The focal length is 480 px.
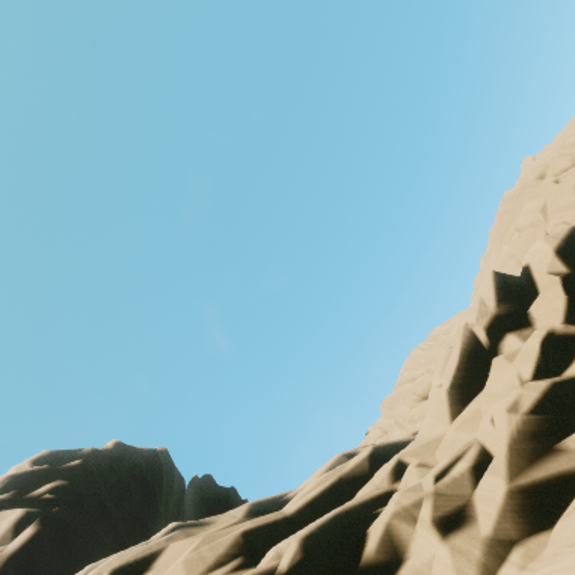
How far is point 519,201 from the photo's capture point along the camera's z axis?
71.2 ft

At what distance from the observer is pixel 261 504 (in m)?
14.5

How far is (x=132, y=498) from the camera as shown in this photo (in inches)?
1668

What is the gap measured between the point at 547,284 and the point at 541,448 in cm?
489

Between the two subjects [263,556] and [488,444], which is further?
[263,556]

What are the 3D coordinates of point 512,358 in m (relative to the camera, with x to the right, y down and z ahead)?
(5.77, 1.81, 11.66)

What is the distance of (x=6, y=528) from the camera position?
108 ft

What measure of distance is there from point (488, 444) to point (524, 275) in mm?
5527

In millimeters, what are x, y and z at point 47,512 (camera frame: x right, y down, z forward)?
(-15143, 14539, 34741)

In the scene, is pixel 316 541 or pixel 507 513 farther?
pixel 316 541

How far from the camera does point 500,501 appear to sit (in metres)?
8.65

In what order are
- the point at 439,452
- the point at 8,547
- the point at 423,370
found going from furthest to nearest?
the point at 8,547 → the point at 423,370 → the point at 439,452

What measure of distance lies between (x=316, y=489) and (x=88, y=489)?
32.8m

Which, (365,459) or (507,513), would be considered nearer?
(507,513)

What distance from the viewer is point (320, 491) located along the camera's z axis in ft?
44.1

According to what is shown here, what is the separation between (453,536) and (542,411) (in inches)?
122

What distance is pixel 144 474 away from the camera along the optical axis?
4575 centimetres

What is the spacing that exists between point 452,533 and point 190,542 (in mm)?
7197

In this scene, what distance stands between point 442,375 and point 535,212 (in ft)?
30.0

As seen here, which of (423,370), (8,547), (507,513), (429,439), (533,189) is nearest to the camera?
(507,513)

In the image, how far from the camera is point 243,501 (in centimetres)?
5327

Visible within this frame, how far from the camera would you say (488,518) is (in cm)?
863

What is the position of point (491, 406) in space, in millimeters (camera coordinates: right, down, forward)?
(5036, 2918, 11321)
